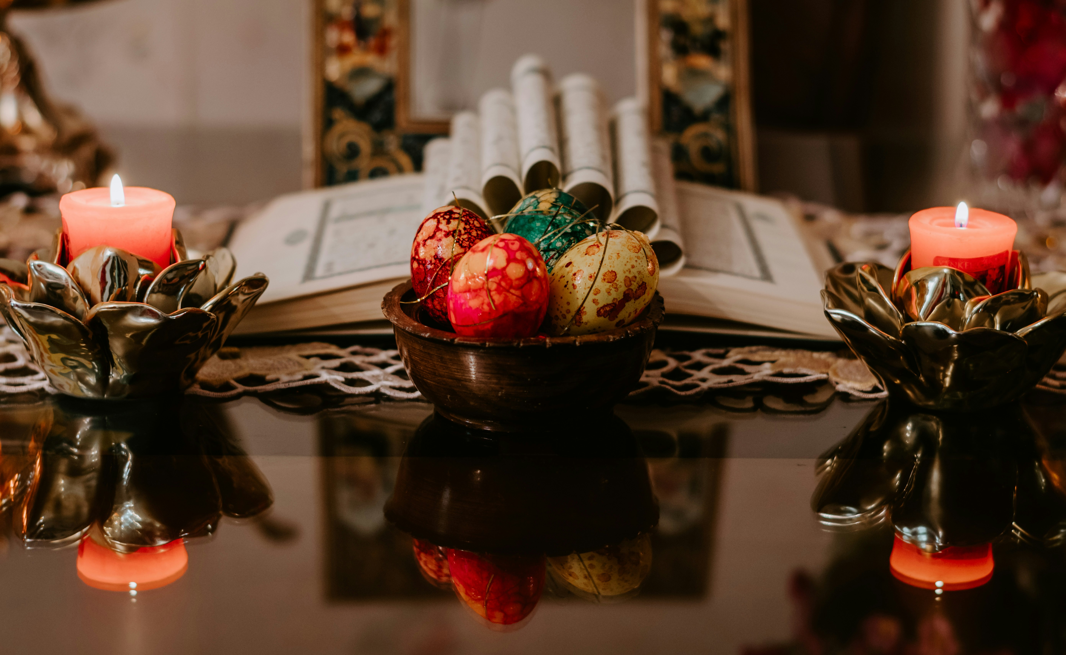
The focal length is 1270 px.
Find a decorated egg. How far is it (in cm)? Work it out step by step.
Pixel: (441, 254)
Opposite edges: (422, 306), (459, 207)
Span in pixels = √((459 - 422)² + (306 - 207)²) = 106 px
Actual span ≈ 5.2 cm
Distance from the camera = focal length · actual span / span in pixels = 1270 · 5.2 / 106 = 62.3 cm
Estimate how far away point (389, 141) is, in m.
1.024
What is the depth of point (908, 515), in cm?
56.0
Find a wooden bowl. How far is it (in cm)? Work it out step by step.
Pixel: (520, 368)
Opposite edges: (403, 361), (640, 374)
Span in pixels = √((640 - 403)² + (374 - 361)²) = 237 px
Actual span ≈ 11.1 cm
Distance from the camera = focal length · actual span / span in pixels = 1270 · 11.1 / 237 = 59.5 cm
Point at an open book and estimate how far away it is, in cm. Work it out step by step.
Pixel: (387, 216)
Opposite edges: (229, 246), (813, 267)
Span in pixels = √((813 - 229)² + (267 - 246)²) = 584 px
Actual span ≈ 36.6 cm
Distance from the camera = focal length · actual span / span in pixels = 1270 · 36.6 / 584 = 79.6 cm
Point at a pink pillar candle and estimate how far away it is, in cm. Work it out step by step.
Pixel: (119, 222)
Opposite edges: (60, 212), (171, 228)
Span in pixels = √((171 - 60)² + (228 - 212)²) = 112 px
Actual span ≈ 5.7 cm
Distance from the camera = focal length · actual span / span in pixels = 1270 · 5.7 / 112 = 64.6 cm
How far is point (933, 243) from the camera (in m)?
0.646
